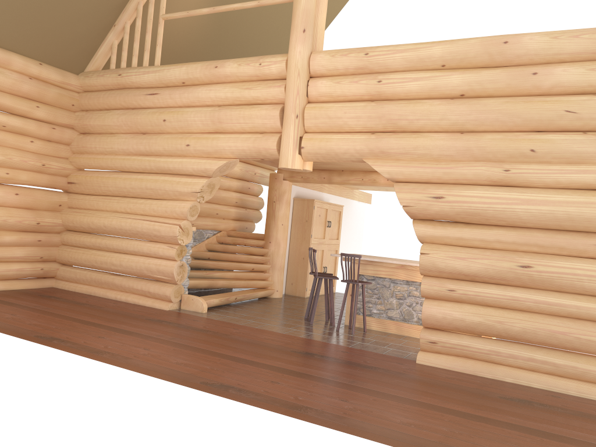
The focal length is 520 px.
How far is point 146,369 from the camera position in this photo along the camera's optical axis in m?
5.55

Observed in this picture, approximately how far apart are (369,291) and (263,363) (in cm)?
349

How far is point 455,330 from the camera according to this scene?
694 centimetres

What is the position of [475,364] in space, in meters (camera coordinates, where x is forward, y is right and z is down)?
(6.69, 2.30, 1.83)

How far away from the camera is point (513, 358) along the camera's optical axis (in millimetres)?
6509

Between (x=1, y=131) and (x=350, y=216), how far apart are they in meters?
9.92

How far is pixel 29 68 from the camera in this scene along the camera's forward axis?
31.7 feet

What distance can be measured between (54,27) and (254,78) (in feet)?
13.4

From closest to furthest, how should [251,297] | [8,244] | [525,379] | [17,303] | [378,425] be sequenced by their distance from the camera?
[378,425] → [525,379] → [17,303] → [8,244] → [251,297]

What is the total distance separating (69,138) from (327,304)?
6191 millimetres

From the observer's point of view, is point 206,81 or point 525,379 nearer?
point 525,379

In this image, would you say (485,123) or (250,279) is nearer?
(485,123)

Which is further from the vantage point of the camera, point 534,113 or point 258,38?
point 258,38

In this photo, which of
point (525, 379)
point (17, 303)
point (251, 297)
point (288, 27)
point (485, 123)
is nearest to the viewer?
point (525, 379)

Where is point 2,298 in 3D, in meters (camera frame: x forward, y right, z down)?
(8.80, -5.04, 1.28)

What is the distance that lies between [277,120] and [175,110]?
220 cm

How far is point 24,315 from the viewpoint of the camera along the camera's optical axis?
7.65 m

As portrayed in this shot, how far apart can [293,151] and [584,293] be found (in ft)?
14.6

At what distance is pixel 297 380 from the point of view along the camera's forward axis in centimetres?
568

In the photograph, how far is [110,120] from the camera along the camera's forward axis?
10085 mm

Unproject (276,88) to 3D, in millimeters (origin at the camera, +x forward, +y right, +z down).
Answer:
(8420, -347, -2207)

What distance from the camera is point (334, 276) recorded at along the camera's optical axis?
30.6 feet

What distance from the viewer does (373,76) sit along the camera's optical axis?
7.69 metres
